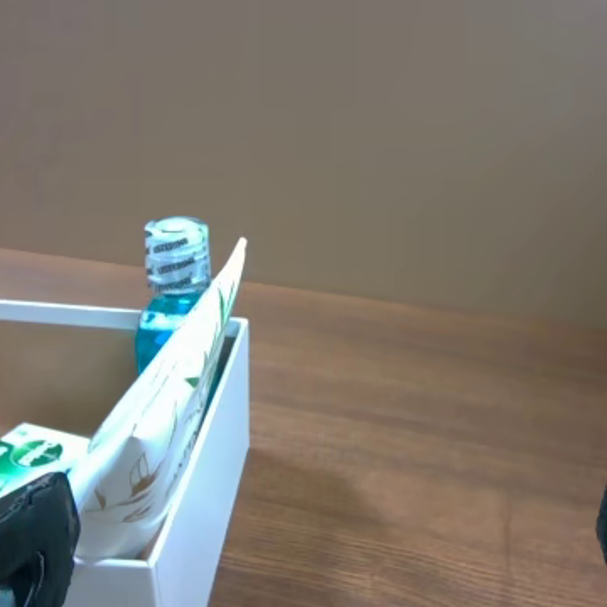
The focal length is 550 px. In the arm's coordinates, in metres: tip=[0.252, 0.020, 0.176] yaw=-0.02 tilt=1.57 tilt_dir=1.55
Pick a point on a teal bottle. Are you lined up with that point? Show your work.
Teal bottle: at (176, 235)
Spot straight below the gripper: below the picture
Offset right in the picture ≈ -0.086 m
Offset up in the picture ≈ 0.183 m
Picture right, in the arm's axes = (cos(yaw), sin(yaw)) = (cos(-0.02), sin(-0.02)) = (1.000, -0.020)
Picture up, in the arm's axes = (-sin(yaw), cos(yaw)) = (0.020, 1.000)
Move = offset right * picture right + offset up * picture up = -0.086 * (1.000, -0.020) + 0.183 * (0.020, 1.000) = (-0.082, 0.185) m
Goal = tip + move = (0.252, 0.020) + (-0.082, 0.185) = (0.170, 0.205) m
Distance to move = sqrt((-0.082)^2 + 0.185^2) = 0.202 m
Lined up (within 0.02 m)? 0.202 >= 0.02, so no
